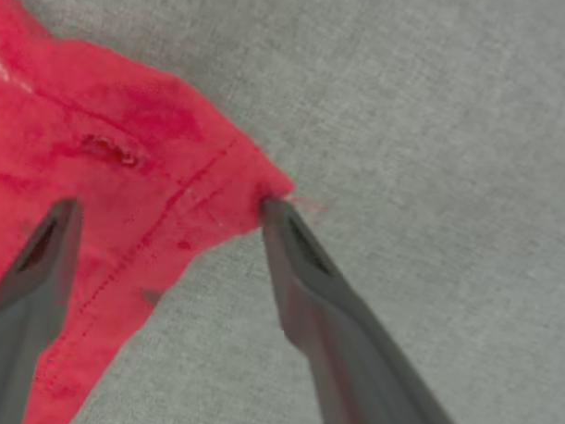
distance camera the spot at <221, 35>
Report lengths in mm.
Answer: 118
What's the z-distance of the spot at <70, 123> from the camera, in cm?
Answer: 10.6
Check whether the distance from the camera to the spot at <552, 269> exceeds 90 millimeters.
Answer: Yes
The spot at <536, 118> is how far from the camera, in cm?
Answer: 16.2
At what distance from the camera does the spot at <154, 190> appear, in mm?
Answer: 121
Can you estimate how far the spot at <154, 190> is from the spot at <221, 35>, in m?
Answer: 0.045
